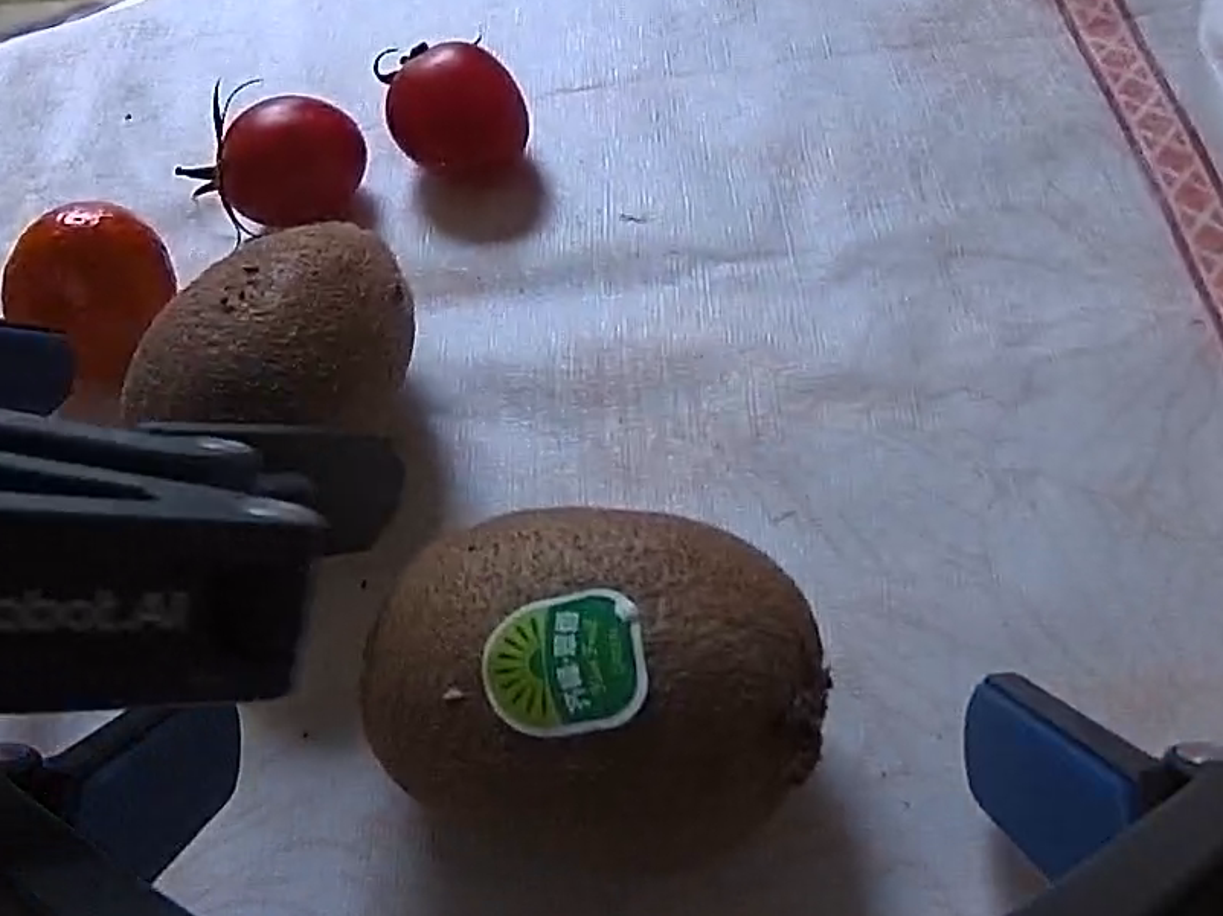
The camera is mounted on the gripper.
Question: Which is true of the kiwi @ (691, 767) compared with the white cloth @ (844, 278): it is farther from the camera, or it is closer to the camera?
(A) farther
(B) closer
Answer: (B)

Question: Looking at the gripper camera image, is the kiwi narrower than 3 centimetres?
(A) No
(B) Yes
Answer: (A)

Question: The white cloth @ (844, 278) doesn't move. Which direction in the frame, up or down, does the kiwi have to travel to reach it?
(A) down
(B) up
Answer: (B)

